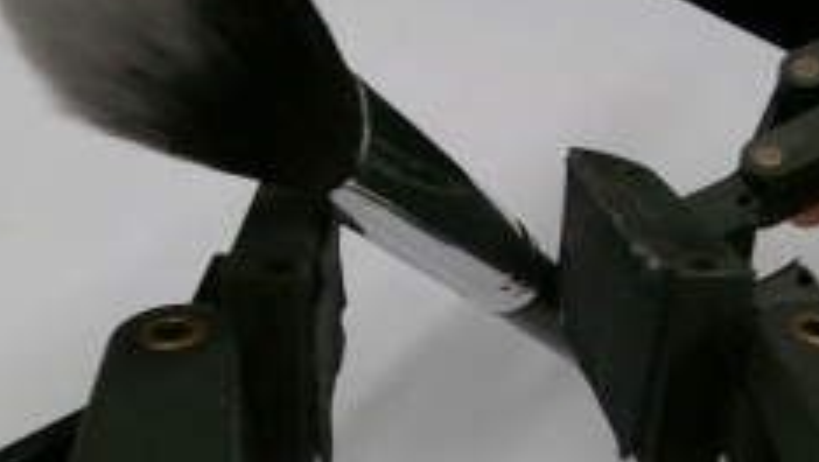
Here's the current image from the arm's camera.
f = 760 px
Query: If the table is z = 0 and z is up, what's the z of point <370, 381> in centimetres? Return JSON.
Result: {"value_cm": 0}
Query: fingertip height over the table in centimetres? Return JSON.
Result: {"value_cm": 10}
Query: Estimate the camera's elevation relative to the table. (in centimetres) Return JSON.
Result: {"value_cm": 17}
